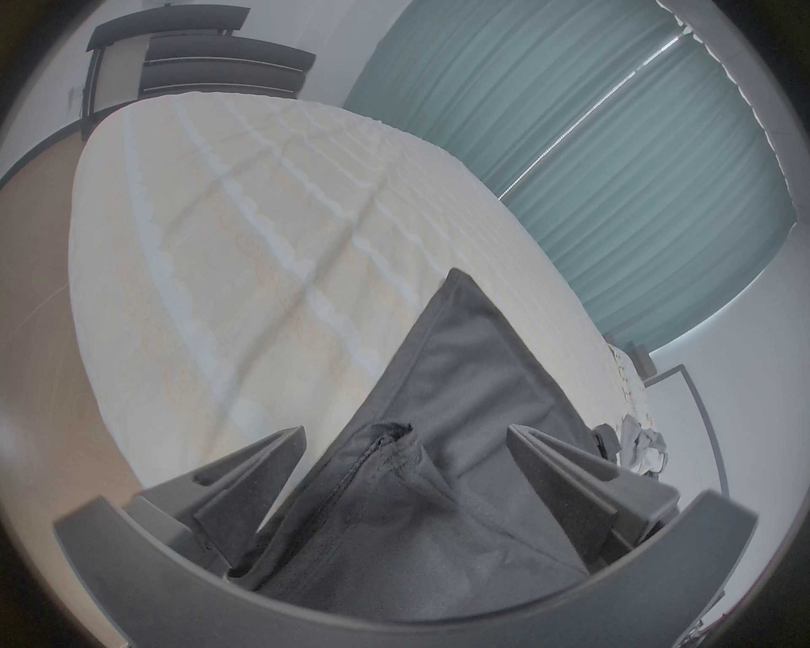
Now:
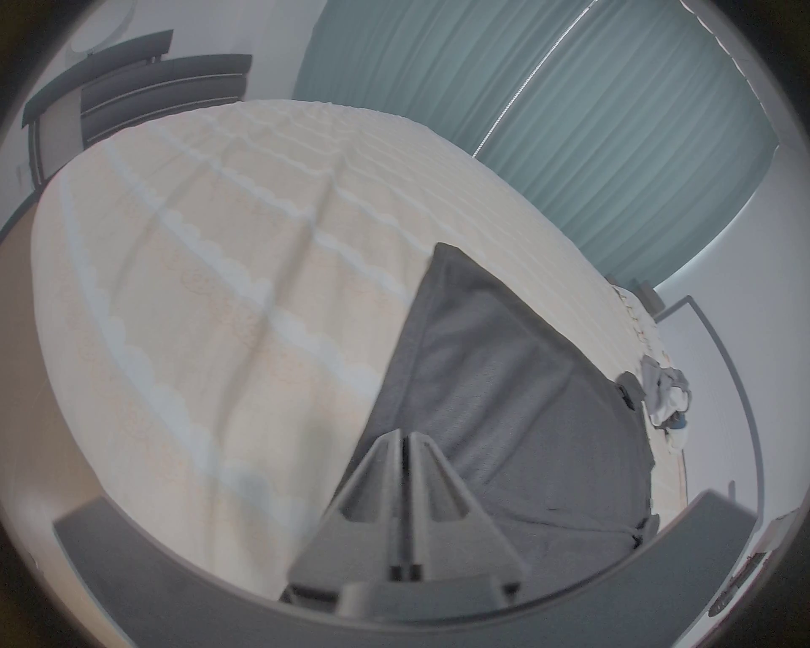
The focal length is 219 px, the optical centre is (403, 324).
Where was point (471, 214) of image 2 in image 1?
[486, 250]
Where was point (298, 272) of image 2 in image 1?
[334, 262]
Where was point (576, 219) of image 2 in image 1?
[585, 275]
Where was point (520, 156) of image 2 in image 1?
[543, 206]
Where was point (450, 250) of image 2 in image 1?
[462, 276]
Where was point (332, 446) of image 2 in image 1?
[335, 409]
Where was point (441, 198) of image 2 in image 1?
[462, 230]
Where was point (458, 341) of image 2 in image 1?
[455, 352]
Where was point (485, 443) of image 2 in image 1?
[463, 443]
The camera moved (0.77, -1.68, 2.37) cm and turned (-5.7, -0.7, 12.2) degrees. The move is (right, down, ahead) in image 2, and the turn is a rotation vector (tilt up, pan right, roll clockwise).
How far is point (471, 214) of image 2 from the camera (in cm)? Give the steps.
Same point in image 1: (486, 250)
Lens distortion: too large to triangulate
Depth ≈ 33.9 cm
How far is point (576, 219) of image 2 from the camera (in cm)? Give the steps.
Same point in image 1: (585, 275)
Lens distortion: too large to triangulate
Depth ≈ 116.8 cm
